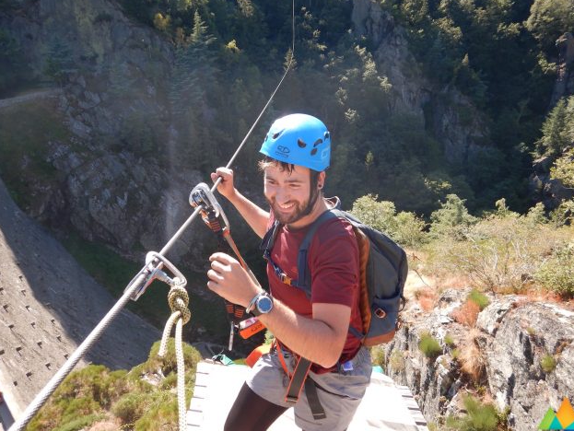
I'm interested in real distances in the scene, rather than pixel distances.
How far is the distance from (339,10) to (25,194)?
96.1 ft

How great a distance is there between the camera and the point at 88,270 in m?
18.6

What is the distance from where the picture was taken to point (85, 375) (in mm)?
8701

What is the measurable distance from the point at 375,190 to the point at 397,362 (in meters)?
22.1

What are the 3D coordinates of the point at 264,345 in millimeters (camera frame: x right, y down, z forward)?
(-180, 1063, 3074)

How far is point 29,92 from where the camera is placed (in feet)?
71.7

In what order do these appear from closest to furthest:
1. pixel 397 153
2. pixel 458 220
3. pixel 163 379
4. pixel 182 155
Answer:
pixel 163 379, pixel 458 220, pixel 182 155, pixel 397 153

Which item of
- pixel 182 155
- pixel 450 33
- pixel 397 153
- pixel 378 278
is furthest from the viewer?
pixel 450 33

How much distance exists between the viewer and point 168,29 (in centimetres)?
2518

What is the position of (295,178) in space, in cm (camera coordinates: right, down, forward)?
(5, -20, 206)

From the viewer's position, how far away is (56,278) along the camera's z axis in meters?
16.7

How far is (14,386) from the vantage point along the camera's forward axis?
35.0ft

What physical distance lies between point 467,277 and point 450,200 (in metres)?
17.0

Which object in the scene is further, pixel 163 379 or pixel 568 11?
pixel 568 11

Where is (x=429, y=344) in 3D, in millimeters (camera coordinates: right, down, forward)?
(2107, 1909, 5552)

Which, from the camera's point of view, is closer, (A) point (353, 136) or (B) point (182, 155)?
(B) point (182, 155)

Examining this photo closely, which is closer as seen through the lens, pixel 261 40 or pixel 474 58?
pixel 261 40

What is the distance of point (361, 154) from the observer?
29.5 metres

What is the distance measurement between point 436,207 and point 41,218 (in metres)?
23.7

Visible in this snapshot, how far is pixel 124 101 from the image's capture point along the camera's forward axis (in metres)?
23.2

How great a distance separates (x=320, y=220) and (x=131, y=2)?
92.4ft

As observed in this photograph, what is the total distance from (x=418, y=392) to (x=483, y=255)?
9.23 ft

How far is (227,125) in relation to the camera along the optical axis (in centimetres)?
2551
